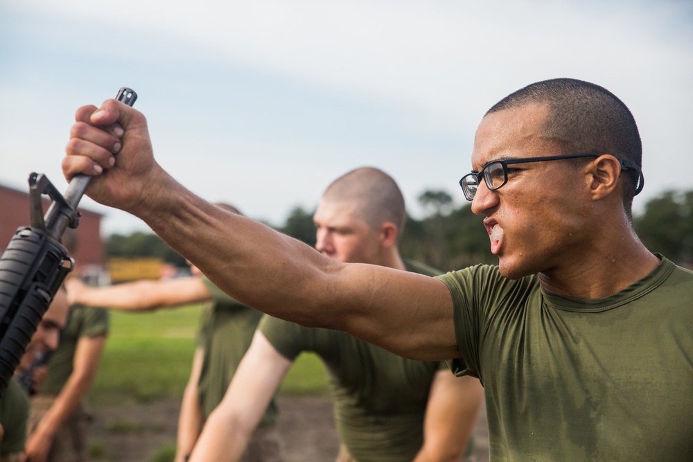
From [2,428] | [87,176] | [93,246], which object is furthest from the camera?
[93,246]

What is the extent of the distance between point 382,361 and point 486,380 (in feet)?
5.17

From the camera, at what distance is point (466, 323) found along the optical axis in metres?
2.68

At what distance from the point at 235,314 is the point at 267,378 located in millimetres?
2232

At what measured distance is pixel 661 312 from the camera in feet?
7.80

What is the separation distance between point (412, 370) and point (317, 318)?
5.63 feet

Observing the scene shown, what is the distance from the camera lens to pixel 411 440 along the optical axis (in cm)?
438

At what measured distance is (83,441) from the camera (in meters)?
7.11

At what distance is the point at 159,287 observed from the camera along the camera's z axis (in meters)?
6.18

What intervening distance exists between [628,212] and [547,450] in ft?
3.03

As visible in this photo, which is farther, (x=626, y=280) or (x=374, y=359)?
(x=374, y=359)

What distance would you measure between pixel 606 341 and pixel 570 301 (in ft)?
0.65

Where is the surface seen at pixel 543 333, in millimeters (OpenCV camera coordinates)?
(679, 353, 2525)

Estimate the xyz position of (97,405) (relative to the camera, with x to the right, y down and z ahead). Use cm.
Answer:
(-407, 285, 1198)

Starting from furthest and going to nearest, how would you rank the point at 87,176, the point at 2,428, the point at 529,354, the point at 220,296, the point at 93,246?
the point at 93,246 > the point at 220,296 > the point at 2,428 > the point at 529,354 > the point at 87,176

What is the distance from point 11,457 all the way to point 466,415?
2.67m

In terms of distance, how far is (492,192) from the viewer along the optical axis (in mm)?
2549

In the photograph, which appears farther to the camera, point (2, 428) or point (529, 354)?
point (2, 428)

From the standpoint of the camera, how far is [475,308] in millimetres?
2717

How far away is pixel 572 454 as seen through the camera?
2.34 meters

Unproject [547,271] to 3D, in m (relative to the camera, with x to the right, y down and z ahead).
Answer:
(0.71, 0.14, 2.61)

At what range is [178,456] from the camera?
6.36 metres

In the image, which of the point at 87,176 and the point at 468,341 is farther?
the point at 468,341
